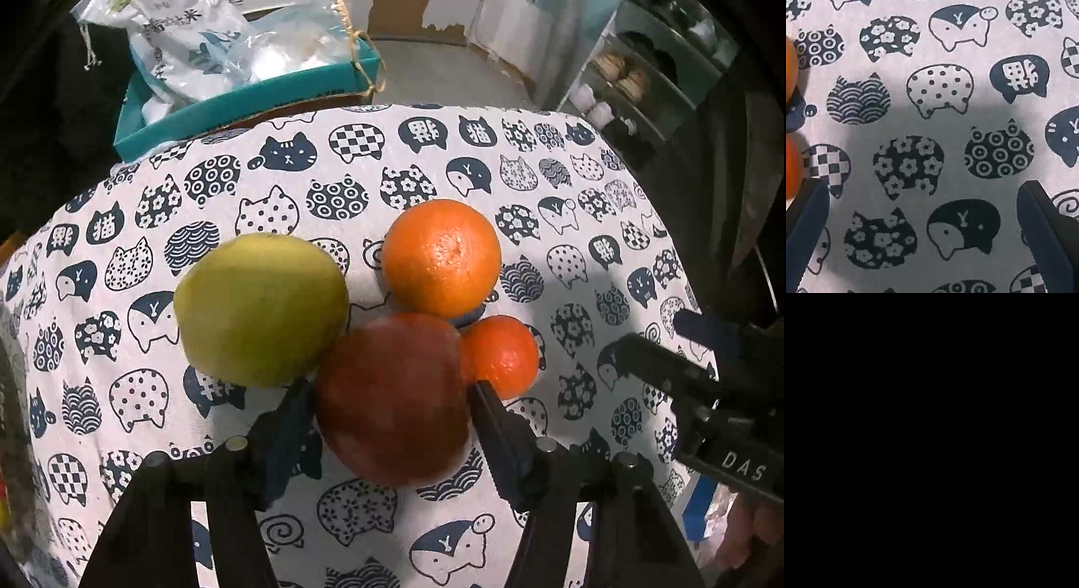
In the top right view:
Let me know the depth of the point at column 1048, row 83. Measure in centimeters. No need to be exact.
The camera is 19 cm from the point at column 1048, row 83.
Given the point at column 827, row 36 and the point at column 989, row 221, return the one farther from the camera.
The point at column 827, row 36 is further.
From the camera, how far is the point at column 942, row 210 in centimeters? No need to be exact.
18 cm, roughly.
what depth is the point at column 800, row 12 at
Measure in centimeters. No need to be exact.
I'd estimate 20 cm.
What's the camera depth reading for the point at column 851, row 155 in centimeters? No need to be exact.
Approximately 19 cm.
